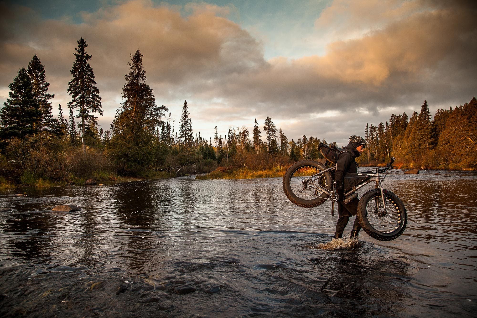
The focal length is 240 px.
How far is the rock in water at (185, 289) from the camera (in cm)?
359.6
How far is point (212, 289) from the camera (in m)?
3.617
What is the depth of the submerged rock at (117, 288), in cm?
360.4
